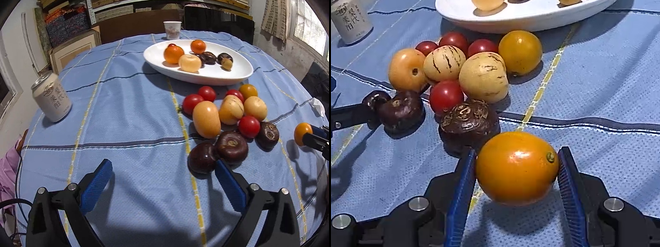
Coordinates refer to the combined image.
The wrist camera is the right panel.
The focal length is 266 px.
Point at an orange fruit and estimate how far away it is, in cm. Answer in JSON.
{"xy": [515, 167], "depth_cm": 10.9}
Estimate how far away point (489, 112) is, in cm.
18.2
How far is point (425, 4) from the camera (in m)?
0.430
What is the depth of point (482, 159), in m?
0.117
